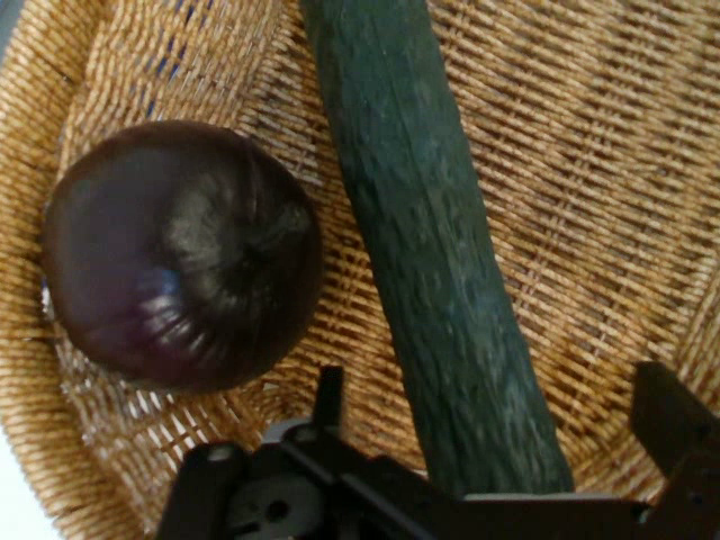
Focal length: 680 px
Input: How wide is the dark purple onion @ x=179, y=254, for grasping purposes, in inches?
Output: about 3.0 in
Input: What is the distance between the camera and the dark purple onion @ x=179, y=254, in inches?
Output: about 7.0 in
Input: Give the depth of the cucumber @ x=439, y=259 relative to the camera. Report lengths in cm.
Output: about 18.2 cm
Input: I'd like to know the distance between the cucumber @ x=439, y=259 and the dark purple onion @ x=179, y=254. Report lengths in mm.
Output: about 68 mm
